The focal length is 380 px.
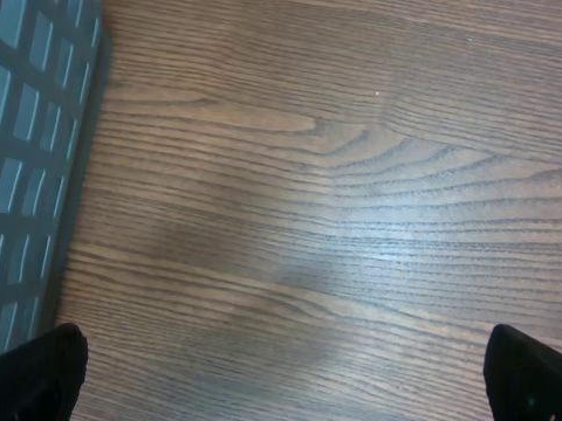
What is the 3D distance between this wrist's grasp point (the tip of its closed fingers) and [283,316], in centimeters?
17.6

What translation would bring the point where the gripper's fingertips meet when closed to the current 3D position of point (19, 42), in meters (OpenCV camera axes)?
(-0.116, -0.109, 0.074)

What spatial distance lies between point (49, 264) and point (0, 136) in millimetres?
99

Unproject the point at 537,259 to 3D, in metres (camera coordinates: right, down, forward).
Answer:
(0.183, 0.035, 0.268)

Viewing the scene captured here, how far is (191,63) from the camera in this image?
0.940 ft

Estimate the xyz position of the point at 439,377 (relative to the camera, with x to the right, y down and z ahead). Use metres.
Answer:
(0.110, 0.115, 0.261)

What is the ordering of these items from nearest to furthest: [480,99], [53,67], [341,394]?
[53,67], [341,394], [480,99]

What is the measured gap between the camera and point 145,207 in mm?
275

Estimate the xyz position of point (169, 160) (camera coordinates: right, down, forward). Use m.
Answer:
(-0.082, -0.036, 0.278)

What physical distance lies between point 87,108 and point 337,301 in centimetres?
21.9

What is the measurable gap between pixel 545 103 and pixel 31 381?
340mm

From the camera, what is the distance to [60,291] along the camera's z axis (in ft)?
0.88

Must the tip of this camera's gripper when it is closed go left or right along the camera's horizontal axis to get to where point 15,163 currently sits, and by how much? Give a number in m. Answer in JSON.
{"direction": "left", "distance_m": 0.127}

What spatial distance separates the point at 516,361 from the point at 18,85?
21.5 centimetres

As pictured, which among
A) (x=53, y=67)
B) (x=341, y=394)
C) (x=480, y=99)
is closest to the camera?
(x=53, y=67)

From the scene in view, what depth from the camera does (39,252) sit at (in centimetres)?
22.0

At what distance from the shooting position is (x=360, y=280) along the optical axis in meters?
0.27

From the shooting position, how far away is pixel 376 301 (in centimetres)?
26.7

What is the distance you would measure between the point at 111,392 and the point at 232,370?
86mm

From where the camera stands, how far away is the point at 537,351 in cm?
7.4

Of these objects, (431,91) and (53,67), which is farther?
(431,91)

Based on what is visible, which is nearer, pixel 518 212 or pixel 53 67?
pixel 53 67

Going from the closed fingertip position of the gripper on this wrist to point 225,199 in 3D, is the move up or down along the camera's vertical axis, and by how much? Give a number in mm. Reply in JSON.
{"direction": "up", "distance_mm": 42}

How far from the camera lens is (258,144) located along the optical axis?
0.28m

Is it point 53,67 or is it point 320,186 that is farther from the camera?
point 320,186

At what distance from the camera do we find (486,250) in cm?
26.9
